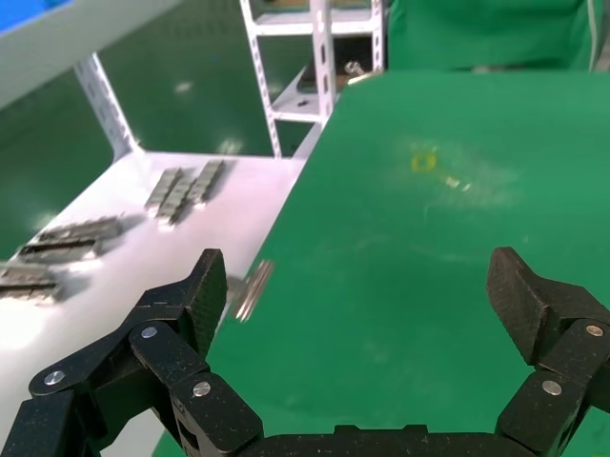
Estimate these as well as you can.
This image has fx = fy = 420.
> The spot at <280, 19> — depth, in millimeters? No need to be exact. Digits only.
1501
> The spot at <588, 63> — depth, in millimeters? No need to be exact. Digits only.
1115
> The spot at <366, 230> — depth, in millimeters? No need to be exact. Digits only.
463
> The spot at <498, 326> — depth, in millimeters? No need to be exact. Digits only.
353
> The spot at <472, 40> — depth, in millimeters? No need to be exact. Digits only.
1325
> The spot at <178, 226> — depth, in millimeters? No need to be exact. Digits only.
698
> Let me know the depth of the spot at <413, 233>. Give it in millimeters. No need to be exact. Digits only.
452
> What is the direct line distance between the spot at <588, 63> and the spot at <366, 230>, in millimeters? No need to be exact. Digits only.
1080
